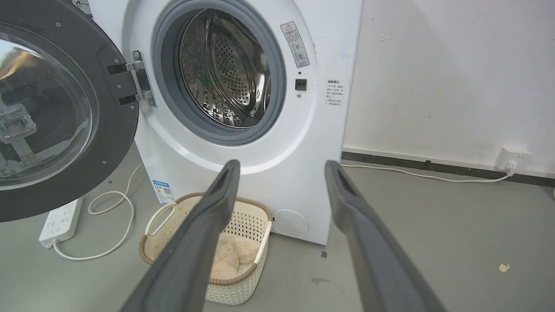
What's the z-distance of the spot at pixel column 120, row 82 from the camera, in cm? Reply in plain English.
The distance from the camera to the spot at pixel column 120, row 82 is 49.5 cm.
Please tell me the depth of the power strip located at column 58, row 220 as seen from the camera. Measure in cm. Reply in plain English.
The estimated depth of the power strip located at column 58, row 220 from the camera is 72.8 cm.
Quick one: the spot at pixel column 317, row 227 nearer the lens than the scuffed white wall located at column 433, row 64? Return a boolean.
True
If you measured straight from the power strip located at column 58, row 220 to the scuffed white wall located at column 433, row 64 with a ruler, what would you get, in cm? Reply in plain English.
Straight-line distance, the power strip located at column 58, row 220 to the scuffed white wall located at column 433, row 64: 147.7 cm.
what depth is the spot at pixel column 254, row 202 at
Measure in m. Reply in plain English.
The spot at pixel column 254, row 202 appears at a camera distance of 0.610 m.
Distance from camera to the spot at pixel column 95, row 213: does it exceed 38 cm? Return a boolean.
True
